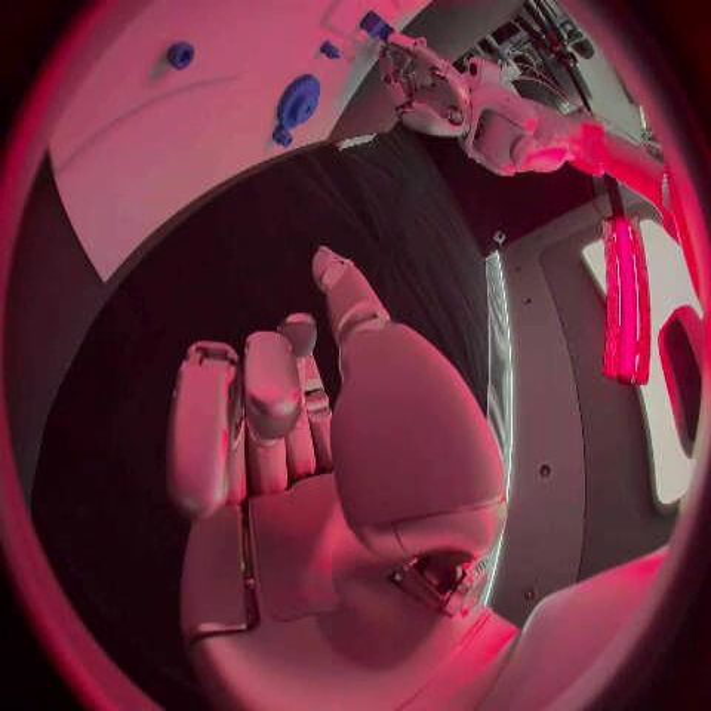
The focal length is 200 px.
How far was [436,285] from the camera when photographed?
1.239 m

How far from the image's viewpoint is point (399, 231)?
1.080 meters

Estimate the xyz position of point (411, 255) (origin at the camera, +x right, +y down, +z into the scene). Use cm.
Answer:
(36.2, -47.1, 110.4)

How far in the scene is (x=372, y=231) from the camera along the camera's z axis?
929 mm

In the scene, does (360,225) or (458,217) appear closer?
(360,225)

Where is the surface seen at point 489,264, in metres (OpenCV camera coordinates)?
(1.921, -0.995, 2.265)

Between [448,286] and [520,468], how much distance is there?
128.9cm

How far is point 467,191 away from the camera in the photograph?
6.651 feet

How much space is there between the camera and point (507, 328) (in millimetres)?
1720

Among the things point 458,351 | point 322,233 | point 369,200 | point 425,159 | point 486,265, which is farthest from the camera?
point 486,265

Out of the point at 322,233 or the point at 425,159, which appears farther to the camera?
the point at 425,159

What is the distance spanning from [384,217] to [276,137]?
3.154 ft

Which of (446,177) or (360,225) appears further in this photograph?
(446,177)

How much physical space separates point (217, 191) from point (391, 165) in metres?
1.484

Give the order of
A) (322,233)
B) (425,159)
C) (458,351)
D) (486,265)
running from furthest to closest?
(486,265) → (425,159) → (458,351) → (322,233)

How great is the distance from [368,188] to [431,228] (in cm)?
66.5

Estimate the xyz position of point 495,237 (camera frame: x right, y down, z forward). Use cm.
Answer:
(204.2, -131.4, 219.7)

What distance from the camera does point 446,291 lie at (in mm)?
1322

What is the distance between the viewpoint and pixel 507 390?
147.6 cm

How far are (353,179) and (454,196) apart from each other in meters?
1.946

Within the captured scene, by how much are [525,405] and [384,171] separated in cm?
184.4

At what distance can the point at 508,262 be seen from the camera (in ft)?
6.617

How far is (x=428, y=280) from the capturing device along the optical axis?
118.6cm
